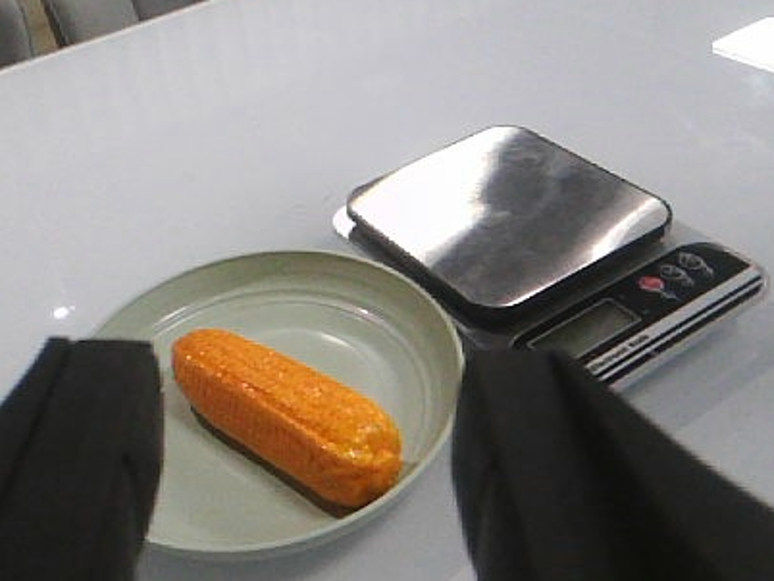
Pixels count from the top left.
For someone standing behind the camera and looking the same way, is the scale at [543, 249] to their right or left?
right
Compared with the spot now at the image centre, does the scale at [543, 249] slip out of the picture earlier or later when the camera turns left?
earlier
